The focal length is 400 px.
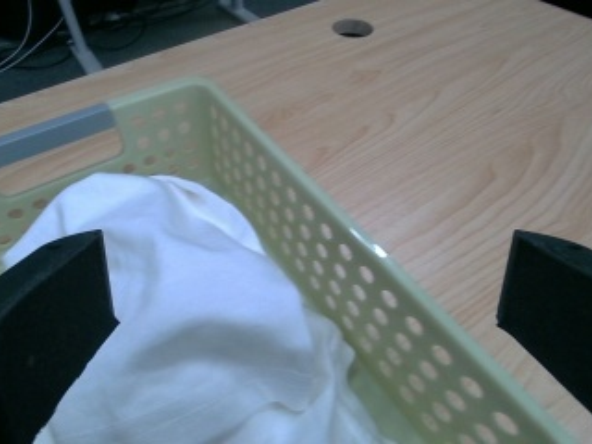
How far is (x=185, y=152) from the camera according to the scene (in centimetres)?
28.9

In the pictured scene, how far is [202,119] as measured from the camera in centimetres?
27.6

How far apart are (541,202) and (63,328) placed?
33.8 centimetres

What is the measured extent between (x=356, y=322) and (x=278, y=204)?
0.260ft

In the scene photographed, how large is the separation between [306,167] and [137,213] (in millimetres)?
165

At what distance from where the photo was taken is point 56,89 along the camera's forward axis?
1.275ft

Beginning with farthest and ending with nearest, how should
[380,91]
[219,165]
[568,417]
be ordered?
[380,91]
[219,165]
[568,417]

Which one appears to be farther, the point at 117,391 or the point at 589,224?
the point at 589,224

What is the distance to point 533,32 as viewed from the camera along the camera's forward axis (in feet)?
1.637

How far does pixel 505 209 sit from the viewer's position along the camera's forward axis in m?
0.311

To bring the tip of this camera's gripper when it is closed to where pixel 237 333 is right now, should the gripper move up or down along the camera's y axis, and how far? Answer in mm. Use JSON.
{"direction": "down", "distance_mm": 39}

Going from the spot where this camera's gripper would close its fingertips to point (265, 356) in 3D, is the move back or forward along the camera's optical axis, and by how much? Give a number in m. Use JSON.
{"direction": "forward", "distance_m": 0.057}

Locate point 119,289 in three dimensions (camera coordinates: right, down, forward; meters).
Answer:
(-0.080, 0.031, 0.176)

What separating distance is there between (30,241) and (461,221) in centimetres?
28.1

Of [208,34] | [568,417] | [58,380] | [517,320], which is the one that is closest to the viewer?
[58,380]

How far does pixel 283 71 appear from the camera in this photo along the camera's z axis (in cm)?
42.4

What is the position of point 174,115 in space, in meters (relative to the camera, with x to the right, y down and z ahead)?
(-0.082, -0.072, 0.266)

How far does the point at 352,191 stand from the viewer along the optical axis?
0.317 m

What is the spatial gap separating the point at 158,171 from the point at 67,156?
10.4cm

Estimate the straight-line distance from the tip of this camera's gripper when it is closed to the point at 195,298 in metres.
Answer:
0.070

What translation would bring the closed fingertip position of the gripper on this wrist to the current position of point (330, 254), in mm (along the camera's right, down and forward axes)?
(16, 9, 95)

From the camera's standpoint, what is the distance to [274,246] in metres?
0.267

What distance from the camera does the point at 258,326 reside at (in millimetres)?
168

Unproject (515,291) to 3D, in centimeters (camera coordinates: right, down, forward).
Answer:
(4.6, 1.5, 8.9)

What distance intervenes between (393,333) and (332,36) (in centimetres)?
39.7

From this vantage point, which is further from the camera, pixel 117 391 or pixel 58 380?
pixel 117 391

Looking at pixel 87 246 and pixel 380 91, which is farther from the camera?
pixel 380 91
